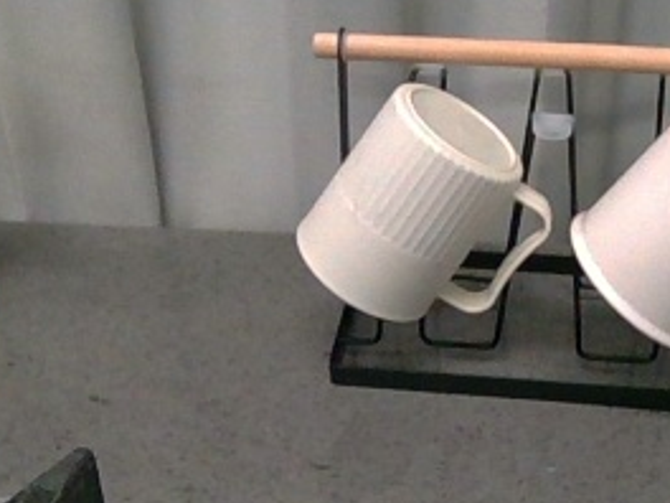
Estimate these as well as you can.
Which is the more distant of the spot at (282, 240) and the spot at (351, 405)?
The spot at (282, 240).
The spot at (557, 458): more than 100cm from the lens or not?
No.
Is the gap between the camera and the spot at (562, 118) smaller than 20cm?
No.
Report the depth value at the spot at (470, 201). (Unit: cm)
47.8cm.
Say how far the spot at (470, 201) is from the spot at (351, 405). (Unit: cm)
13.8cm.
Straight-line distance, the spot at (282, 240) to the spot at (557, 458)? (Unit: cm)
27.3cm.
